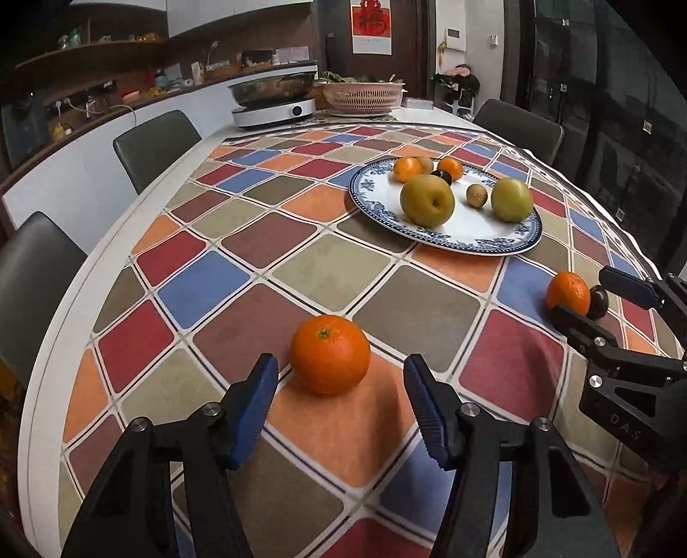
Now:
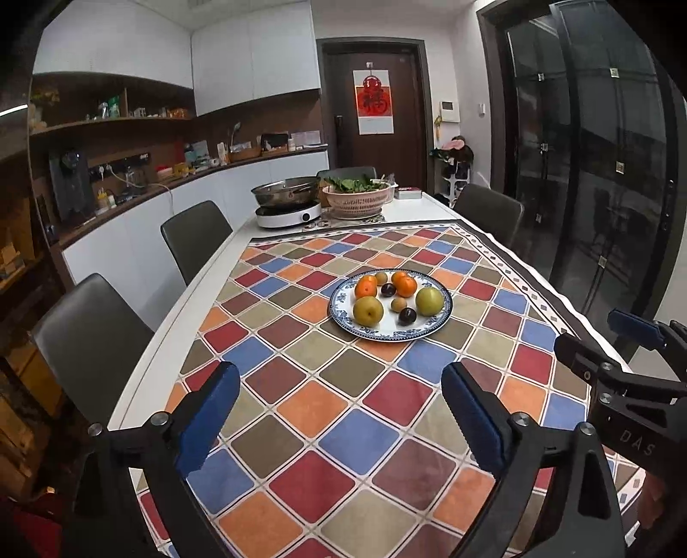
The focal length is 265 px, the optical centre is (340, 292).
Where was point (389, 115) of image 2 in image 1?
[387, 36]
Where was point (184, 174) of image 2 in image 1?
[152, 96]
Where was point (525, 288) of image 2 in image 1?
[591, 214]
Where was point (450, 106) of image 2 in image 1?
[456, 34]
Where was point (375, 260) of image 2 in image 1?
[402, 150]
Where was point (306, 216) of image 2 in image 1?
[297, 109]
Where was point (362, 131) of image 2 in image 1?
[356, 50]
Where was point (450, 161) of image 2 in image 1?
[454, 87]
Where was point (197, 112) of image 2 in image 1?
[170, 34]
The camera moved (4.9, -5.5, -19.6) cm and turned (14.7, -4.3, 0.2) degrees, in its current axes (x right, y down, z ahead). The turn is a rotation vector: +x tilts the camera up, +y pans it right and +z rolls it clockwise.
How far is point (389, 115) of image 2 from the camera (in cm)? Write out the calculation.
In image 1: (387, 36)
Lens distortion: too large to triangulate
Depth by eye ≈ 202.0 cm
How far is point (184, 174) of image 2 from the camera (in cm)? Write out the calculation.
In image 1: (152, 96)
Lens distortion: too large to triangulate
Depth by eye ≈ 159.6 cm
